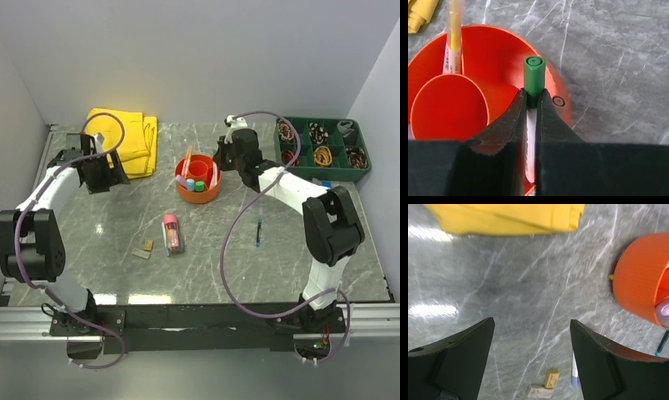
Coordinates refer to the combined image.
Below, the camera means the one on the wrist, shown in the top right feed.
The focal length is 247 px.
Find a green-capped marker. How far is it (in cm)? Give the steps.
Pixel: (534, 74)
Edges: (524, 81), (544, 81)
Apparent size = 544 - 524 = 20 px
Physical size ~ 1.1 cm
Distance from the camera = focal length * physical size / apparent size = 247 * 1.1 / 20 = 13.6 cm
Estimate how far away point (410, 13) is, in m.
0.325
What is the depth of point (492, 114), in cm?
16.4
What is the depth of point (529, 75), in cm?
13.2
